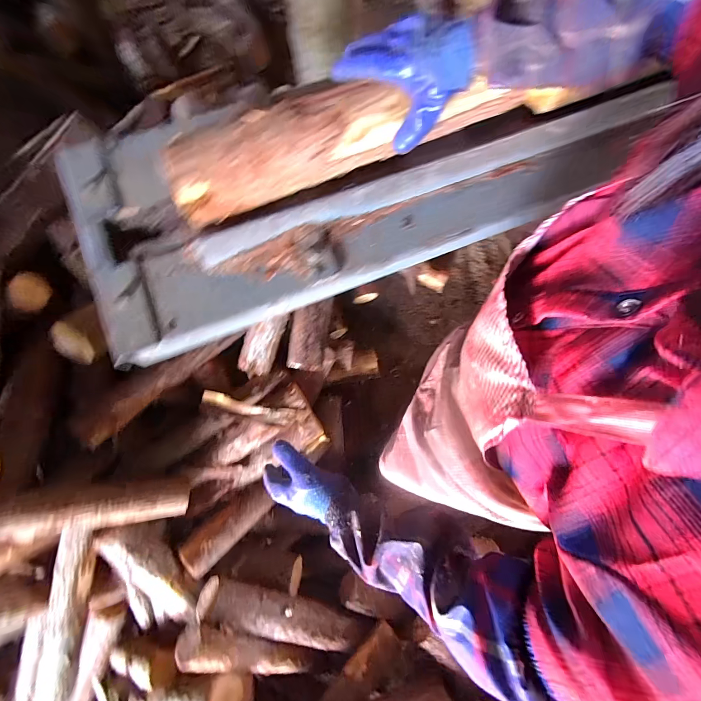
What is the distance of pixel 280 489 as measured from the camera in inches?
18.14

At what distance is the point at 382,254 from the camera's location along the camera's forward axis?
19.35 inches

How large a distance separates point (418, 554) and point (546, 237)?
32.3 cm

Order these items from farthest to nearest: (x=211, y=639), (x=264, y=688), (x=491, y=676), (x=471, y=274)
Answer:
(x=471, y=274) → (x=264, y=688) → (x=211, y=639) → (x=491, y=676)

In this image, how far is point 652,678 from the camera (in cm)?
16.0

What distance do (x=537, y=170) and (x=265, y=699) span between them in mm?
1489

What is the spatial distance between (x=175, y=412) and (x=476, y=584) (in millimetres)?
928

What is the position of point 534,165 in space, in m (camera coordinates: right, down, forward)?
(0.287, -0.288, 0.526)

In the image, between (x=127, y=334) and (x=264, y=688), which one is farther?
(x=264, y=688)

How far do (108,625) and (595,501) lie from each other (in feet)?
4.65

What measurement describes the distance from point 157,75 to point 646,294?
2.32 m

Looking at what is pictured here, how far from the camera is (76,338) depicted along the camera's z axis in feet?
2.66

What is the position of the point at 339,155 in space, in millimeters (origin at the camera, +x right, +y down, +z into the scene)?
(-15, -259, 450)

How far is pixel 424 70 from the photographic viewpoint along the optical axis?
38.8cm

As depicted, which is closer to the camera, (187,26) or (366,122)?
(366,122)

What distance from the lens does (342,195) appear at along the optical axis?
1.579ft

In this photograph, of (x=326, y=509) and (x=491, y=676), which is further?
(x=326, y=509)

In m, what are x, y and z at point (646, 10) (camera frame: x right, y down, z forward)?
(0.265, -0.303, 0.301)

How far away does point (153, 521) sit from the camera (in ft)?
2.87

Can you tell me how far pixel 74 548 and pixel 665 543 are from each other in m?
1.11

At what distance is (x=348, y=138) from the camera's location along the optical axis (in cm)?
44.1

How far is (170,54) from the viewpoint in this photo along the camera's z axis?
1.66 meters

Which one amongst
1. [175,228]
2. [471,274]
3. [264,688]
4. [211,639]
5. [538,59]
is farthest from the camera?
[471,274]
